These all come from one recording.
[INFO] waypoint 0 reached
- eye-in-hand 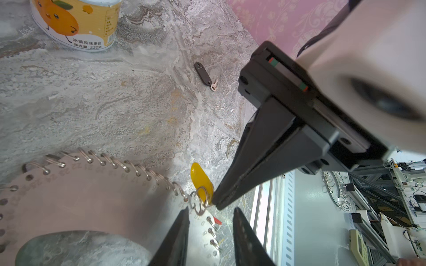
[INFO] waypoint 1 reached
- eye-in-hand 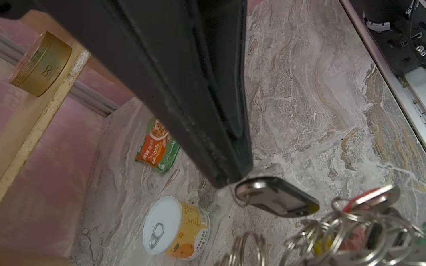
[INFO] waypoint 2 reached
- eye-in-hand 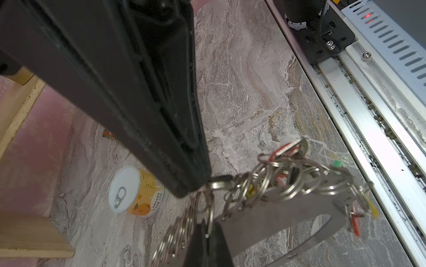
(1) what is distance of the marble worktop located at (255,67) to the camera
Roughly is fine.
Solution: The depth is 41cm.
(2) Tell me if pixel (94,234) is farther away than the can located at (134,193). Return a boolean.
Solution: True
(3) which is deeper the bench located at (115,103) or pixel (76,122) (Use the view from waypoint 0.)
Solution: The bench located at (115,103) is the more distant one.
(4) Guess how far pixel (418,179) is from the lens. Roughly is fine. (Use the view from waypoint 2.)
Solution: Depth: 25cm.
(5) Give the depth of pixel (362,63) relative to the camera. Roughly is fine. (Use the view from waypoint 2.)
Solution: Approximately 31cm.
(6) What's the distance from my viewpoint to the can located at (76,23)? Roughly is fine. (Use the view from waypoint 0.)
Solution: It's roughly 14cm from the lens.
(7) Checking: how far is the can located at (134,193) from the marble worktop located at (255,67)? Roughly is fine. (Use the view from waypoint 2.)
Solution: Roughly 30cm in a straight line.
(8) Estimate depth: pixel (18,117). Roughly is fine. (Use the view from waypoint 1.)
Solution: Around 52cm.
